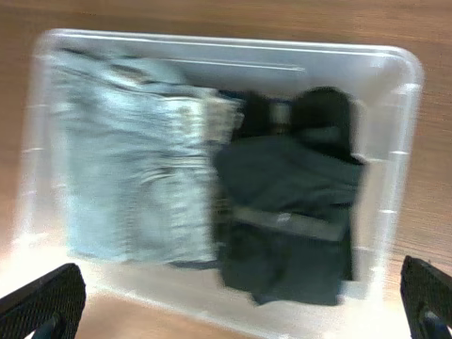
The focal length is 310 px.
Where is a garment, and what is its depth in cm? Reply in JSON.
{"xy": [144, 125], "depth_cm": 36.2}
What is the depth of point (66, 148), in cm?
35.1
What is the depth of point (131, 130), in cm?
36.2
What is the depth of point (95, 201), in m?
0.34
